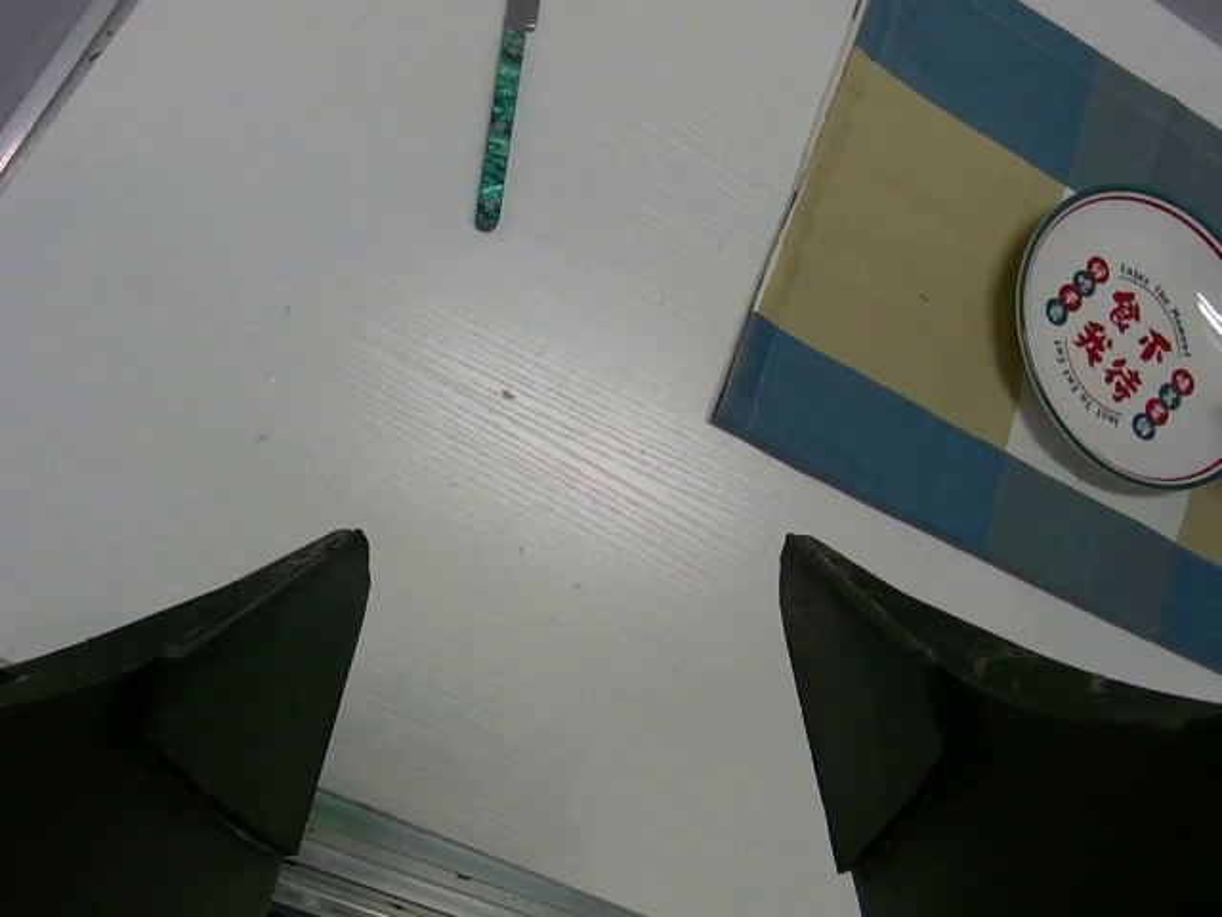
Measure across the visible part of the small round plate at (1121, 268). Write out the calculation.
Actual span ~ 18.9 cm
Edges: (1119, 188), (1119, 476)
Span in the image = 476 - 188 = 288 px
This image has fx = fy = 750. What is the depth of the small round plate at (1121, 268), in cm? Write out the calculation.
Depth = focal length * actual span / span in the image = 750 * 18.9 / 288 = 49.2 cm
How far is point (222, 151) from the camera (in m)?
0.37
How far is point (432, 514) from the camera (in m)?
0.37
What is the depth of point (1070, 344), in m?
0.47
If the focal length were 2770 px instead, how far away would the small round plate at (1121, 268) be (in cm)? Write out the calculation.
Depth = focal length * actual span / span in the image = 2770 * 18.9 / 288 = 181.8 cm
